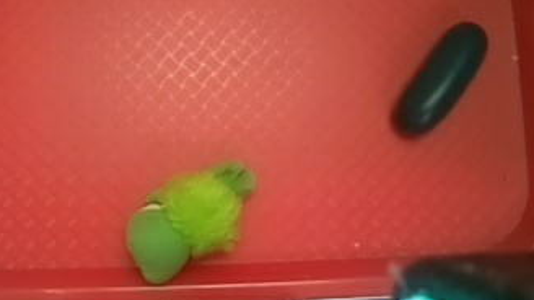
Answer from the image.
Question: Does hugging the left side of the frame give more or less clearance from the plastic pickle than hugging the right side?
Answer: More.

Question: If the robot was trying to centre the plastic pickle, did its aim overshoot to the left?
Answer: Yes.

